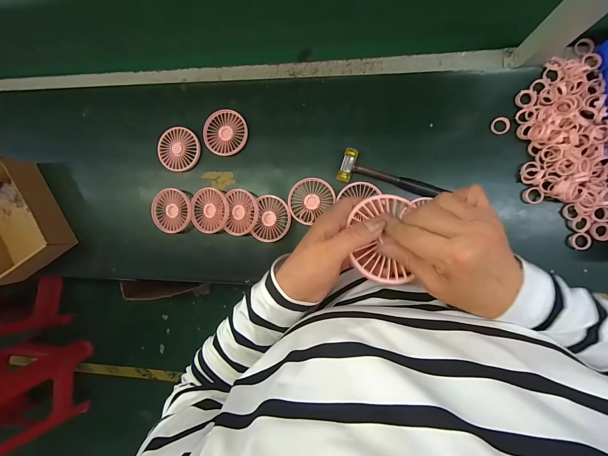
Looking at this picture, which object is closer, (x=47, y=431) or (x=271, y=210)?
(x=271, y=210)

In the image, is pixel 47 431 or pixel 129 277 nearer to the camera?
pixel 129 277

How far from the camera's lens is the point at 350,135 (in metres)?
0.541

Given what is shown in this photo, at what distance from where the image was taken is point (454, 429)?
0.526 feet

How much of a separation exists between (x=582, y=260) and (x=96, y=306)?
1.743 meters

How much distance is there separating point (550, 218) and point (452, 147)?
20.5 cm

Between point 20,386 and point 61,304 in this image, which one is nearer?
point 20,386

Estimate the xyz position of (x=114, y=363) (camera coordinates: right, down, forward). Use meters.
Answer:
(-0.922, 0.657, 1.380)

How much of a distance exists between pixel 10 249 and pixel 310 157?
2.418 feet

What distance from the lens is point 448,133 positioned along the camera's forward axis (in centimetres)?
50.7

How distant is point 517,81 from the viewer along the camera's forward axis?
48.5cm

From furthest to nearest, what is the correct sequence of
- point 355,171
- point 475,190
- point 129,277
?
1. point 129,277
2. point 355,171
3. point 475,190

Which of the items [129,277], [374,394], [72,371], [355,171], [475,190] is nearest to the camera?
[374,394]

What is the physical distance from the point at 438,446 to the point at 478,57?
59.1 cm

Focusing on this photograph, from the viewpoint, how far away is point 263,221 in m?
0.555

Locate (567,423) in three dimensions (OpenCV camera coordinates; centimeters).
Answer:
(14.8, 11.0, 16.0)

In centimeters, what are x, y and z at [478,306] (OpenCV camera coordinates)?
(14.0, 6.3, 22.8)

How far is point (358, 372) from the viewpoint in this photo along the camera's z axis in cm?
19.6

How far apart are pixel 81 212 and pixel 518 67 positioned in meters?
0.919

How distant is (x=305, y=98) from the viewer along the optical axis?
0.549m

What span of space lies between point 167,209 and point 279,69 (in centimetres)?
35.9

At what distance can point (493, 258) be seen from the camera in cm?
21.6

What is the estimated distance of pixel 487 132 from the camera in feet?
1.631
